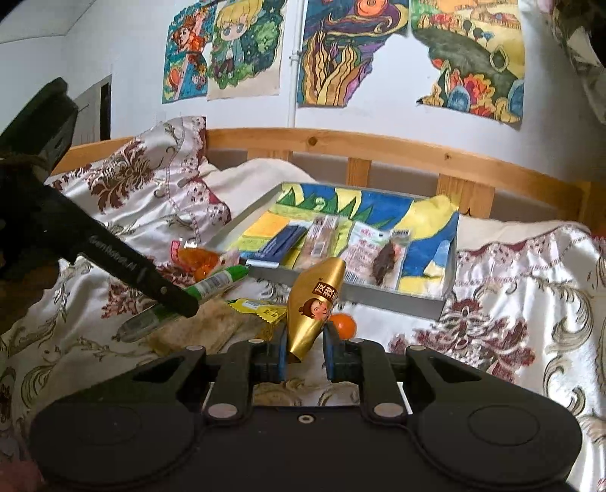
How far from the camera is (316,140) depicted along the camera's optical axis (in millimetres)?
560

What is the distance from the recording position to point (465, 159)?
0.437 metres

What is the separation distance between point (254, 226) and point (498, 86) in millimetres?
576

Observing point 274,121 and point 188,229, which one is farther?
point 274,121

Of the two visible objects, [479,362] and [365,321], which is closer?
[479,362]

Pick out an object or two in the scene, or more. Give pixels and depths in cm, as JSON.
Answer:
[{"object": "wooden bed rail", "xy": [379, 148], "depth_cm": 50.8}, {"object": "gold snack packet", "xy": [316, 307], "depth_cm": 13.8}]

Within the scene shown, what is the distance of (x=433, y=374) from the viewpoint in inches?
2.78

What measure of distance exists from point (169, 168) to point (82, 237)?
52.2 cm

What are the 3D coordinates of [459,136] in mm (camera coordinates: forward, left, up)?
(481, -315, 257)

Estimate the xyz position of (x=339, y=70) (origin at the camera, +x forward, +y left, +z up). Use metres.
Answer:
(0.531, -0.075, 0.432)

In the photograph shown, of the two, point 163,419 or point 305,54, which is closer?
point 163,419

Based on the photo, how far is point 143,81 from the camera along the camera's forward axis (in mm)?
800

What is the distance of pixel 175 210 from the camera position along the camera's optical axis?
0.475 m

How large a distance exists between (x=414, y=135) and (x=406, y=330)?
1.420 ft

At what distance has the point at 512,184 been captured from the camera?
409 mm

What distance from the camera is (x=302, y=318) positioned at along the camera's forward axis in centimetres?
13.5

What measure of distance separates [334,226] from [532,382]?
1.078ft

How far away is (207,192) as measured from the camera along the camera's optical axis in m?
0.510
